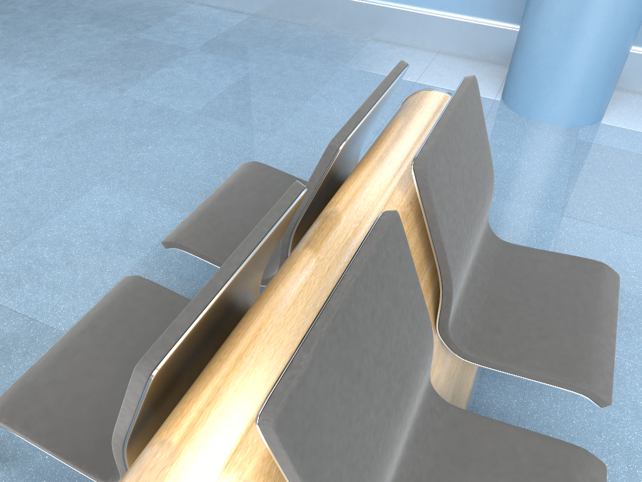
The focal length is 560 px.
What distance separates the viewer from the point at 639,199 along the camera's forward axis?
2604 mm

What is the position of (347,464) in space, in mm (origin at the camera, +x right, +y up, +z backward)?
(41, -341, -849)

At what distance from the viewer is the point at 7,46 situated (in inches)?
144

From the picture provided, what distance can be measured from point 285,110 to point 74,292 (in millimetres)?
1596

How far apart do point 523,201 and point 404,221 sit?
154 centimetres

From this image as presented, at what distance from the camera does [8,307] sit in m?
1.98

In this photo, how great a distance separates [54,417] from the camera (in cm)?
122

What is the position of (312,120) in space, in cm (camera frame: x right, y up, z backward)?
(-5, 67, -307)

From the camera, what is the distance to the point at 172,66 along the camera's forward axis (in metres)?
3.52

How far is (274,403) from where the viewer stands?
2.33 feet

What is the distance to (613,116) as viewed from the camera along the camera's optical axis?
322cm

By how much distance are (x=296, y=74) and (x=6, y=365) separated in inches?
94.0

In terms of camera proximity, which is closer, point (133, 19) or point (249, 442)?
point (249, 442)

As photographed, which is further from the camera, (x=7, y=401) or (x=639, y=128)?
(x=639, y=128)

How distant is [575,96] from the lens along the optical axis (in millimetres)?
2982

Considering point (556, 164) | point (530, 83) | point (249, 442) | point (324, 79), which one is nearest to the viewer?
point (249, 442)

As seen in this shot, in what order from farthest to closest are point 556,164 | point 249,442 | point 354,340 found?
point 556,164 → point 354,340 → point 249,442

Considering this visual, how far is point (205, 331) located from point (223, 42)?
129 inches

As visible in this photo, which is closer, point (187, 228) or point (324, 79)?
point (187, 228)

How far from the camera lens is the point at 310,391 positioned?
2.50 feet

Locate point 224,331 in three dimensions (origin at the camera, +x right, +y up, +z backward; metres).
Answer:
(-0.21, -0.20, -1.23)

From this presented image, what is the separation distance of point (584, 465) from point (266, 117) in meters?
2.39

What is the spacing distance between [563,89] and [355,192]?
7.32 ft
